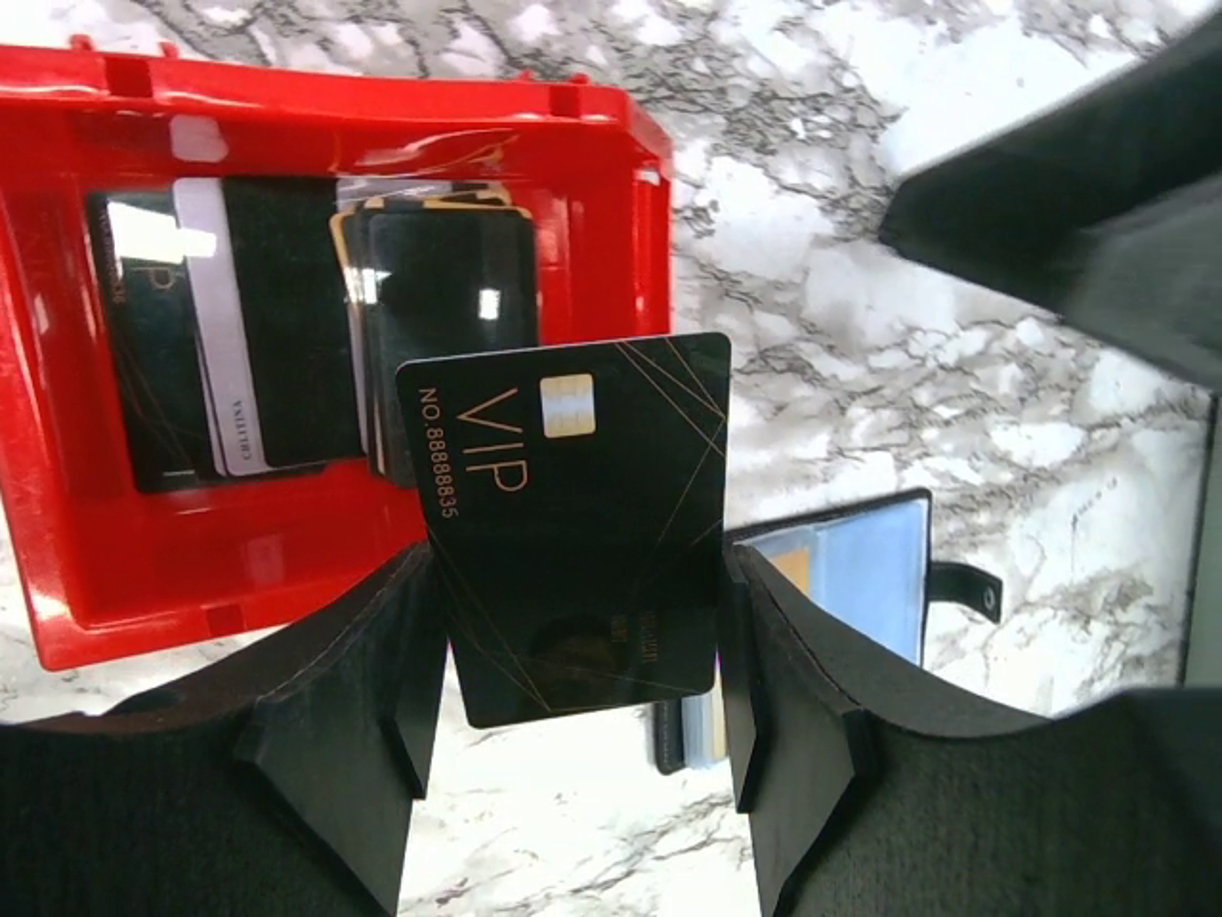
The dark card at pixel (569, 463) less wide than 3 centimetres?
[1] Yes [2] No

[2]

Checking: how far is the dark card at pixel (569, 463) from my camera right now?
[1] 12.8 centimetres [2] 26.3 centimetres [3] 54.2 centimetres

[1]

